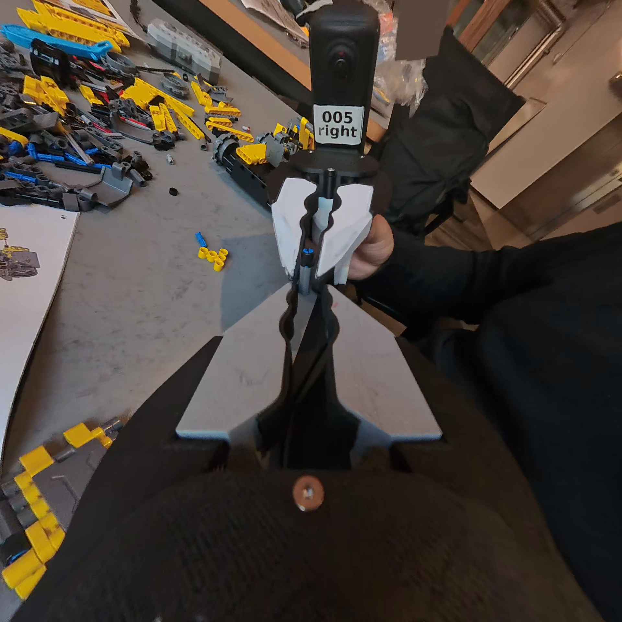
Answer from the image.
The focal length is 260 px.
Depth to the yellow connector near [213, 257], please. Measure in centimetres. 24 centimetres
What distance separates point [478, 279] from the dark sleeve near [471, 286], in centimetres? 1 centimetre
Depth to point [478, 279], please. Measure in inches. 14 inches
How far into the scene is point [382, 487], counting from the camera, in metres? 0.05 metres
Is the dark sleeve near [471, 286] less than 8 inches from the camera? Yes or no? No
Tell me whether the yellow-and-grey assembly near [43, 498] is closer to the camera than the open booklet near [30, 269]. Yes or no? Yes
